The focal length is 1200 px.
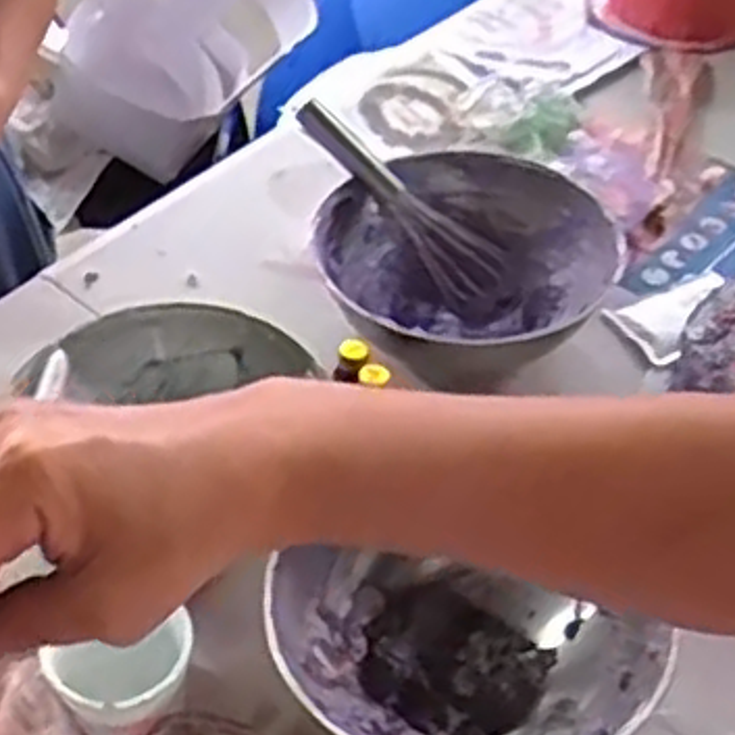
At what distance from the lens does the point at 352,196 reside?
41.70 inches

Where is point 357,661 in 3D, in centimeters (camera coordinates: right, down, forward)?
(-0.8, 19.9, 81.3)

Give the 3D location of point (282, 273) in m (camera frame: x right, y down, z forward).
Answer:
(-0.081, -0.087, 1.116)

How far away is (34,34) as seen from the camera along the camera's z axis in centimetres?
99.9

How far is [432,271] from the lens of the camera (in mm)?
1075

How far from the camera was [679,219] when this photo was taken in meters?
1.18

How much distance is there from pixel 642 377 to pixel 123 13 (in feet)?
4.09

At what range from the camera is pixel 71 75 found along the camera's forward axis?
1833mm

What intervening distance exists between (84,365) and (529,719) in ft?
1.41

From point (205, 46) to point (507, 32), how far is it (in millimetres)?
651

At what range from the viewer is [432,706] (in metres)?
0.81

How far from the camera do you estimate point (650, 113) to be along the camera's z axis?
1283 millimetres

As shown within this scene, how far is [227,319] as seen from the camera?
92.6 centimetres

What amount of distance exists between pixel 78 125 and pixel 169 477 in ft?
5.41

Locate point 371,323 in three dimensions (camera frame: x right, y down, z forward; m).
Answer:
(0.002, -0.035, 0.964)

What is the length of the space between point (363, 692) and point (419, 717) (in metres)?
0.04

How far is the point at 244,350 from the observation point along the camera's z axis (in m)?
0.94
